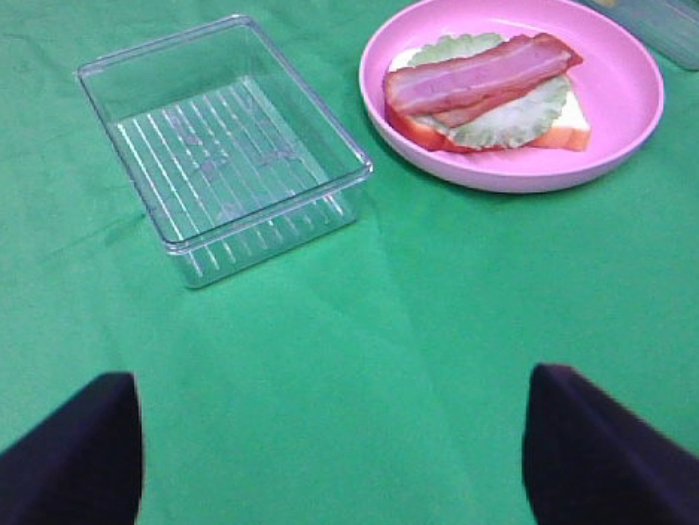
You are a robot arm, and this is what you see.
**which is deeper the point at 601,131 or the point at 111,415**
point at 601,131

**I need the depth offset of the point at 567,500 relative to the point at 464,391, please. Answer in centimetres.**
-29.6

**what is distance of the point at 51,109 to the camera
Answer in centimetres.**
54.6

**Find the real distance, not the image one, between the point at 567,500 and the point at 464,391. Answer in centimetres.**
29.9

